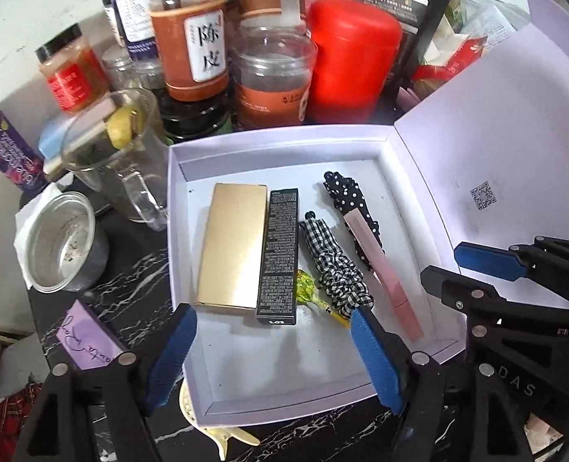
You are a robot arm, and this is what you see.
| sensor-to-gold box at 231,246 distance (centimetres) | 18.1 |
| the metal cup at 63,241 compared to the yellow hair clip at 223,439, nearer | yellow hair clip |
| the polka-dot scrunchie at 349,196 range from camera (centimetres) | 22.5 |
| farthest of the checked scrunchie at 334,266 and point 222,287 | checked scrunchie at 334,266 |
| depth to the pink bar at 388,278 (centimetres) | 19.8 |
